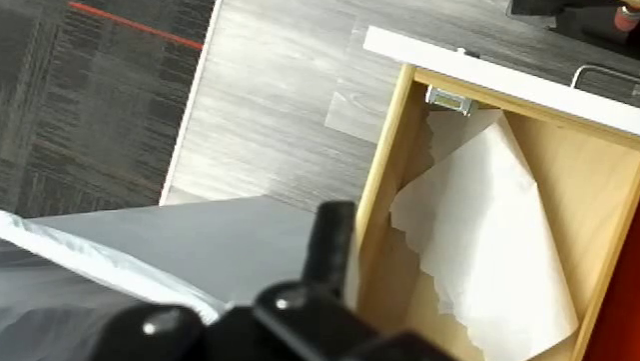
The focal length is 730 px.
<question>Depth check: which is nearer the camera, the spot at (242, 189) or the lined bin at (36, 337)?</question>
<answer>the lined bin at (36, 337)</answer>
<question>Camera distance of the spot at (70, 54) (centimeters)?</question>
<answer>170.7 cm</answer>
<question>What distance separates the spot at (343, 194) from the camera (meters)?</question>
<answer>1.494 m</answer>
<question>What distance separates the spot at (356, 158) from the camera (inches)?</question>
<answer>58.2 in</answer>
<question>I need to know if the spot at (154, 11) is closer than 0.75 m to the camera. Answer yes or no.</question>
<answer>no</answer>
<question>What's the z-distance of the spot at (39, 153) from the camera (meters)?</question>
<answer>1.758 m</answer>
